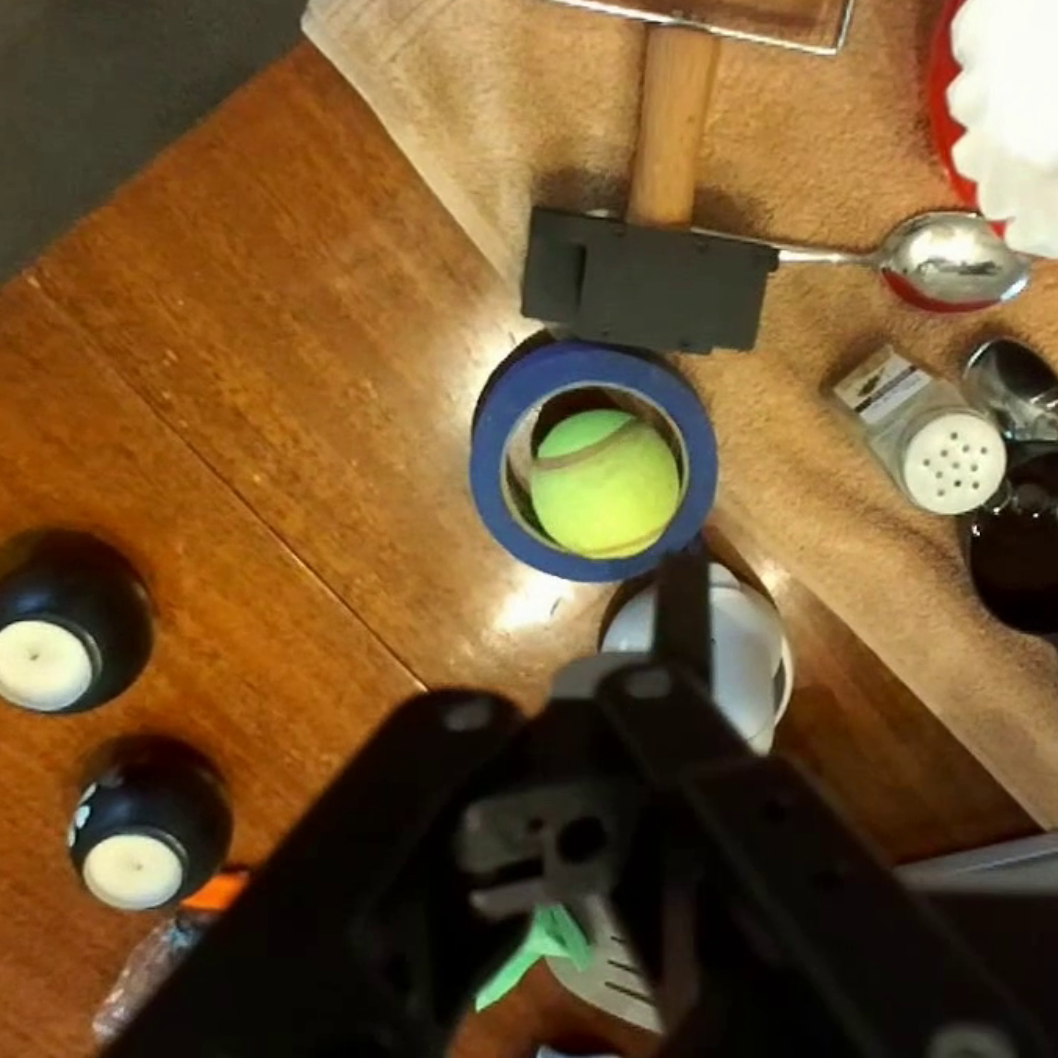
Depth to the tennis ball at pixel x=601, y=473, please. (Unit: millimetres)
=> 470 mm
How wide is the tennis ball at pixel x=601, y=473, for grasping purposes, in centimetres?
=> 6.2 cm
